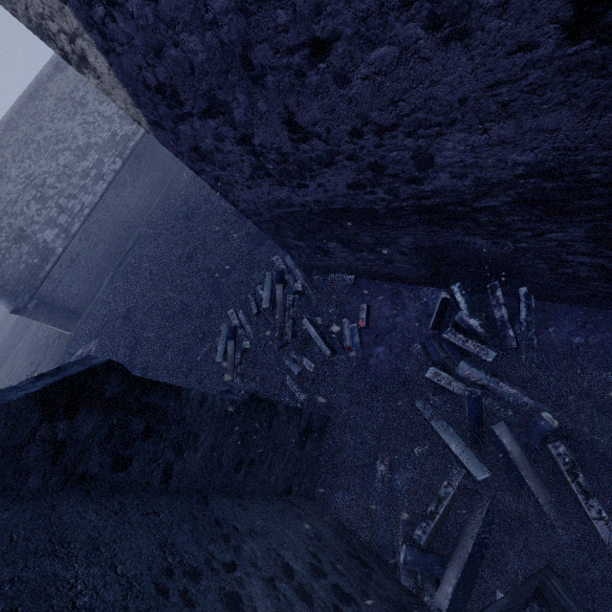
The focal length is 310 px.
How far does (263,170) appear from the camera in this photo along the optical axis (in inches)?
178

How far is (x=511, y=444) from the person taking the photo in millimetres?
3615

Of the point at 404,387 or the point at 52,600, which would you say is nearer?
the point at 52,600

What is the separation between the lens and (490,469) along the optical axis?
3.79 metres

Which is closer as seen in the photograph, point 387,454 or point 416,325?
point 387,454

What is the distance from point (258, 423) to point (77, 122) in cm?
2670

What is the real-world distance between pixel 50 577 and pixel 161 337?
997 centimetres

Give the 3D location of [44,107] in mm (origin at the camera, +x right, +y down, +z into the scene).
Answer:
(-18282, -13870, 21391)

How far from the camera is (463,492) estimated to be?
3.81 m

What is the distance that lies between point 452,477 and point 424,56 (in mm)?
4485

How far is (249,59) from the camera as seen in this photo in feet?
9.29

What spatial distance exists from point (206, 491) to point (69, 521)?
152 centimetres

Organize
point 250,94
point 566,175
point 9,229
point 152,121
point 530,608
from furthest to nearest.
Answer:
point 9,229, point 152,121, point 250,94, point 566,175, point 530,608

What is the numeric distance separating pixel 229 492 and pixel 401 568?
2396mm

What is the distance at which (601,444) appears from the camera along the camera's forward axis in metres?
3.30

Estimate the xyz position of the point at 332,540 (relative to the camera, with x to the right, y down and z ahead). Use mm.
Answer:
(338, 3021, 3938)

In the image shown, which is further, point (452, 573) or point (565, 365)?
point (565, 365)

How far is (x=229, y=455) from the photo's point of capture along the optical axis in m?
3.85

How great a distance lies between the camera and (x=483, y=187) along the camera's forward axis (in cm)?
304

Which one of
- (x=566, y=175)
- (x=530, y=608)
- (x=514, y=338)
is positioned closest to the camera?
(x=530, y=608)

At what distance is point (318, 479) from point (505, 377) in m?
3.28

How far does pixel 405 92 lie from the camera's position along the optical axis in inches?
97.0

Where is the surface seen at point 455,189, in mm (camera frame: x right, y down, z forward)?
(1573, -1221, 3217)
